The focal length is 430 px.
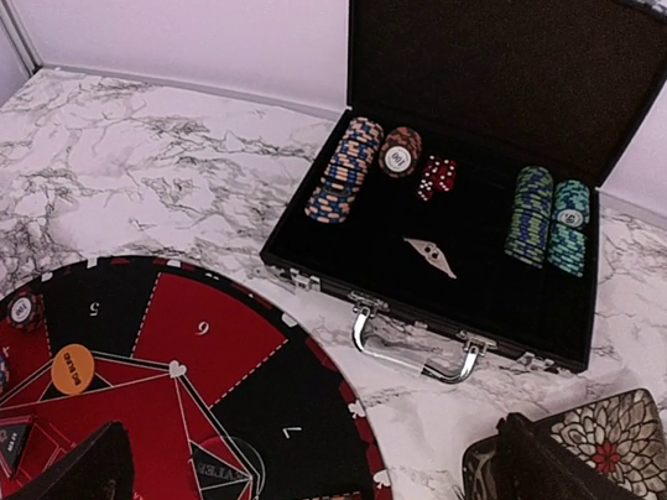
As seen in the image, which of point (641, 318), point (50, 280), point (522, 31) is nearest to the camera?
point (522, 31)

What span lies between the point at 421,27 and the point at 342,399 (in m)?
0.329

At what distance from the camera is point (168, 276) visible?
386mm

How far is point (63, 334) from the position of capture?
0.350m

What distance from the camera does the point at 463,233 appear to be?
0.399 m

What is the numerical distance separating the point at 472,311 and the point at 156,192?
348 millimetres

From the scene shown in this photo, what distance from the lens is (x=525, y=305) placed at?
34.6cm

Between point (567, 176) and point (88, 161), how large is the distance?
1.845 ft

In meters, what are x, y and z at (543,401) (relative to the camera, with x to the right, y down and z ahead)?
(0.182, 0.131, 0.323)

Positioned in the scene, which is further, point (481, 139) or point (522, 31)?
point (481, 139)

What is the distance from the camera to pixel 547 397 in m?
0.324

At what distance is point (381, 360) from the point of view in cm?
34.7

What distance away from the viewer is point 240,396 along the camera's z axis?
0.328 meters

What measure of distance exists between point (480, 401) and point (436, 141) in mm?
264

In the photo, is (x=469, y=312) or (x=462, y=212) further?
(x=462, y=212)

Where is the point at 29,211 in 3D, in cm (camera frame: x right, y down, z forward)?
(-37.6, -4.5, 43.3)

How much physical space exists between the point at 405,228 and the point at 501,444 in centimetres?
31.7

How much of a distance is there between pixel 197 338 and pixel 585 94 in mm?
417

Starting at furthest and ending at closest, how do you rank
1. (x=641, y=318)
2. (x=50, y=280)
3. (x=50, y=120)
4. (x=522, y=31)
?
(x=50, y=120) → (x=50, y=280) → (x=641, y=318) → (x=522, y=31)

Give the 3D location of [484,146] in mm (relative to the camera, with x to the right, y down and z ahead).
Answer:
(160, -107, 424)

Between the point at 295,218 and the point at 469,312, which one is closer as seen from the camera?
the point at 469,312

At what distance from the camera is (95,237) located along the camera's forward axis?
0.412 metres

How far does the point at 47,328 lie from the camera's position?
35.2cm
